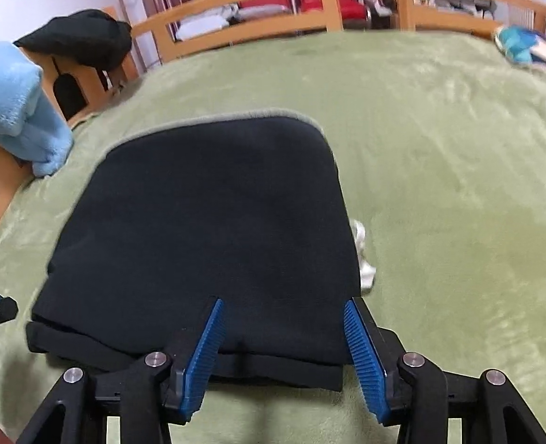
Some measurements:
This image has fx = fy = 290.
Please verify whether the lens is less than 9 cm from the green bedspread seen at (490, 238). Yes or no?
no
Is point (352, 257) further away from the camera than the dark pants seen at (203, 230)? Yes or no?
no
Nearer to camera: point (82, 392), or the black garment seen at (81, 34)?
Should be point (82, 392).
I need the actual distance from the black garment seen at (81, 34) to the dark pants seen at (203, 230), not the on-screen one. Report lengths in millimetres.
The distance is about 879 mm.
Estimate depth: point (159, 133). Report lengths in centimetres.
30.4 cm or so.
